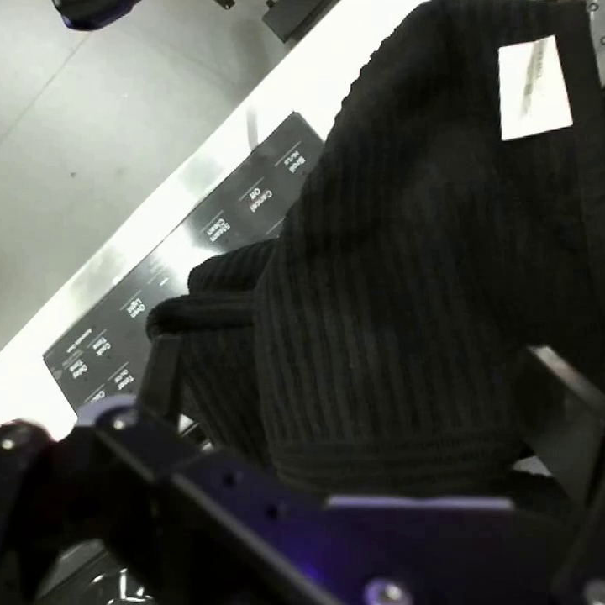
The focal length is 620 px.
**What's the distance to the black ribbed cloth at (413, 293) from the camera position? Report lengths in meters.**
0.25 meters.

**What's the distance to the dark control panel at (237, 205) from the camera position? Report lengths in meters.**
0.38 meters.

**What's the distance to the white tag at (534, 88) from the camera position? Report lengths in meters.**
0.27 meters.

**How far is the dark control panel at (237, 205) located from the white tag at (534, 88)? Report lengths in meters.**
Estimated: 0.17 meters.

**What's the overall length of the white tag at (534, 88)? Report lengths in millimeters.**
I'd put the white tag at (534, 88) at 39 millimeters.

